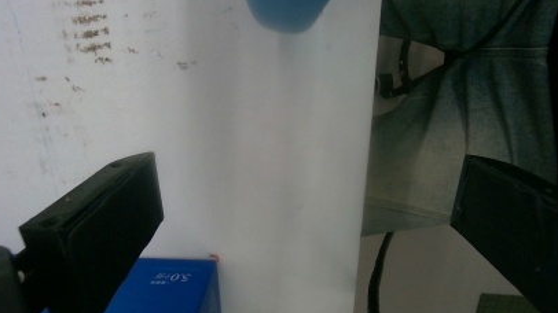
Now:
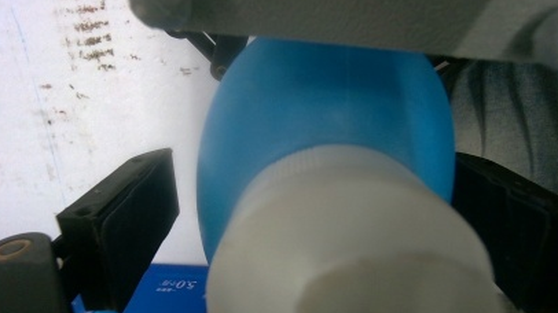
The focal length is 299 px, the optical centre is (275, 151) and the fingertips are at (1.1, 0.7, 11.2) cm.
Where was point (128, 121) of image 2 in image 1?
[124, 114]
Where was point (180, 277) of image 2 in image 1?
[174, 271]
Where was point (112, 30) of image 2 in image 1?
[109, 24]
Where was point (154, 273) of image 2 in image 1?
[148, 267]
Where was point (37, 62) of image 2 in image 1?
[33, 54]
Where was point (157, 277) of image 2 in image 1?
[151, 271]
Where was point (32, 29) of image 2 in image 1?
[28, 21]
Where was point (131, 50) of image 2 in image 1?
[128, 43]
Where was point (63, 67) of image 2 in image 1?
[60, 60]
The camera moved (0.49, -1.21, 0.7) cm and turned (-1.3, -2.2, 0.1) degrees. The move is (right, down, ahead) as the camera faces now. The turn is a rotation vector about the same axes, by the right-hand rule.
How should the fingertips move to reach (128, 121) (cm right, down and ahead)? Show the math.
In image 1: (124, 114)
Lens distortion: small
With the camera's turn undone = (124, 114) rotated by (1.3, 2.2, -0.1) degrees = (138, 108)
Parallax in y = 108 - 121 = -13 px
Pixels from centre = 108 - 151 = -43 px
Depth = (focal length × move down - pixels from centre × move ahead) / parallax = (299 × (-1.21) - (-43) × 0.7) / (-13) = (-361.79 - (-30.1)) / (-13) = -331.69 / (-13) = 25.5 cm
Right of the camera = (x - centre x) × depth / focal length = (128 - 275) × 25.5 / 299 = -12.5 cm
Down from the camera = (y - centre y) × depth / focal length = (121 - 151) × 25.5 / 299 = -2.6 cm
From the fingertips = (right, down, depth) - fingertips = (-12.5, -2.6, 25.5) - (1.1, 0.7, 11.2) = (-13.6, -3.3, 14.3) cm
Would the fingertips close on that exact spot? no
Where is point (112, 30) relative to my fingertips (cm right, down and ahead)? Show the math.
In image 1: (109, 24)
Lens distortion: small
With the camera's turn undone = (109, 24) rotated by (1.3, 2.2, -0.1) degrees = (122, 19)
Parallax in y = 19 - 30 = -11 px
Pixels from centre = 19 - 151 = -132 px
Depth = (focal length × move down - pixels from centre × move ahead) / parallax = (299 × (-1.21) - (-132) × 0.7) / (-11) = (-361.79 - (-92.4)) / (-11) = -269.39 / (-11) = 24.5 cm
Right of the camera ≈ -13.6 cm
Down from the camera ≈ -10.1 cm
From the fingertips = (right, down, depth) - fingertips = (-13.6, -10.1, 24.5) - (1.1, 0.7, 11.2) = (-14.7, -10.8, 13.3) cm
Would the fingertips close on that exact spot? no
